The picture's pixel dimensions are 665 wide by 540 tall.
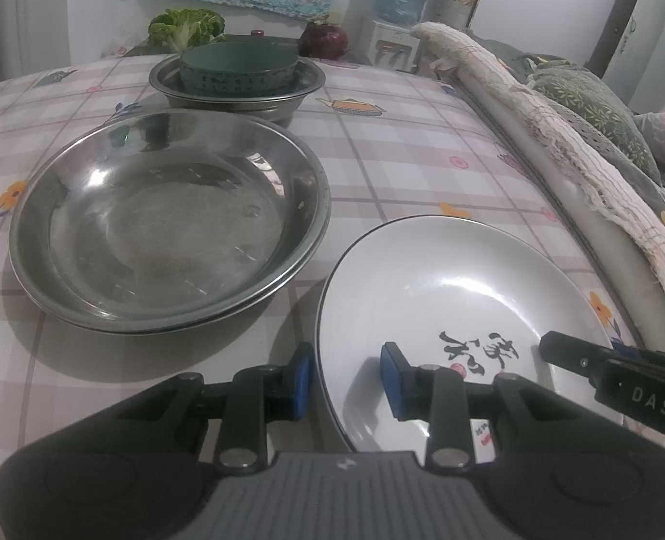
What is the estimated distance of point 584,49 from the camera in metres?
1.76

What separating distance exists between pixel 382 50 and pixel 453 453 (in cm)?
206.0

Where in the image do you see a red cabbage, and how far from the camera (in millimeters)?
[325, 38], 583 millimeters

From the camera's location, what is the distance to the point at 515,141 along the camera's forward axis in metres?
0.45

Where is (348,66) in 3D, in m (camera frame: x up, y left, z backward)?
(0.319, -0.023, -0.502)

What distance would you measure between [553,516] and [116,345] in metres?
0.19

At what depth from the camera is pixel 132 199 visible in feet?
0.73

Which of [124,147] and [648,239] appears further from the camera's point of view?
[648,239]

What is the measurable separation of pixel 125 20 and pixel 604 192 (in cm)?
235.0

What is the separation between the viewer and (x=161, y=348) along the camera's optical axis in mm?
163

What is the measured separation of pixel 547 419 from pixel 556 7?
107.04 inches

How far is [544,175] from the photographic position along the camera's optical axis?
0.40 m

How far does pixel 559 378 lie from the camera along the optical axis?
0.580ft

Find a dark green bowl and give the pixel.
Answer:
(238, 66)

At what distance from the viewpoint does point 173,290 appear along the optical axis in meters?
0.18

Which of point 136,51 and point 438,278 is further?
point 136,51

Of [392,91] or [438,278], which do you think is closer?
[438,278]

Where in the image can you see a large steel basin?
(168, 224)

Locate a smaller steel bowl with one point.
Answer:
(237,106)

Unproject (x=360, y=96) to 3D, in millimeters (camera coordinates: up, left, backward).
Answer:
(220, -34, -418)

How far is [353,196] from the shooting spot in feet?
0.89

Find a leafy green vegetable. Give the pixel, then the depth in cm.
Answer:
[186, 28], 53.3 cm
